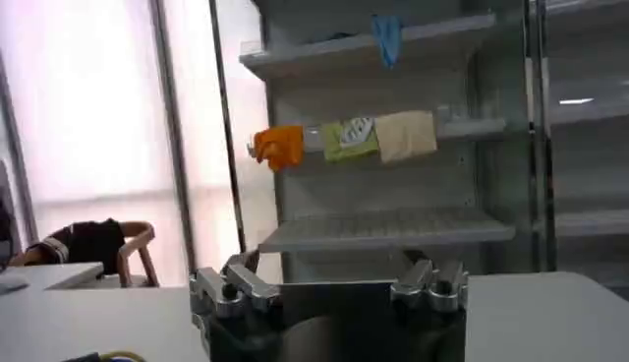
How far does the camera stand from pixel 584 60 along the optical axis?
4.305 ft

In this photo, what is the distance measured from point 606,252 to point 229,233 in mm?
1817

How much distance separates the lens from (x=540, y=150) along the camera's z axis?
948 millimetres

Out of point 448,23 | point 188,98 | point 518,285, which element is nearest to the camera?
point 518,285

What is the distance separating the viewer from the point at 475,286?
1.892ft

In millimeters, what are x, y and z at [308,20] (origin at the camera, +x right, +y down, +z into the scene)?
(-49, -797, 1548)

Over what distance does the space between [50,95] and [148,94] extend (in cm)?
73.8

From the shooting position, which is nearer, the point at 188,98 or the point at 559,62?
the point at 559,62

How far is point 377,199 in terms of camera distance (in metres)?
1.53

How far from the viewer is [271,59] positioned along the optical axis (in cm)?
121.5

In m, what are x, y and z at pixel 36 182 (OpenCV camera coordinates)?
(-1.947, -0.034, 2.227)

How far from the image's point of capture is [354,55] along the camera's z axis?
124.8cm

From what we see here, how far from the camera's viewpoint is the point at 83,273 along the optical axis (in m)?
0.93

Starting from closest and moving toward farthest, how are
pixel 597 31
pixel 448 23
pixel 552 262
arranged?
1. pixel 552 262
2. pixel 448 23
3. pixel 597 31

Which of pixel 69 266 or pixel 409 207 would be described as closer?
pixel 69 266

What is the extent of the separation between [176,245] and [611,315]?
2.09 meters

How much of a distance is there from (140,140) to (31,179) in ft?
3.01

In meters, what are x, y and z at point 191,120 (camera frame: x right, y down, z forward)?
(-0.759, -0.398, 1.937)

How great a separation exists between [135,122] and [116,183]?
0.42 m

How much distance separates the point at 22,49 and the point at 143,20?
3.027ft

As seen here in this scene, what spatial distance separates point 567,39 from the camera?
1.30m

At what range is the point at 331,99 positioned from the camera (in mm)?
1549

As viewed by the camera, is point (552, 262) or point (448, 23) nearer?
point (552, 262)
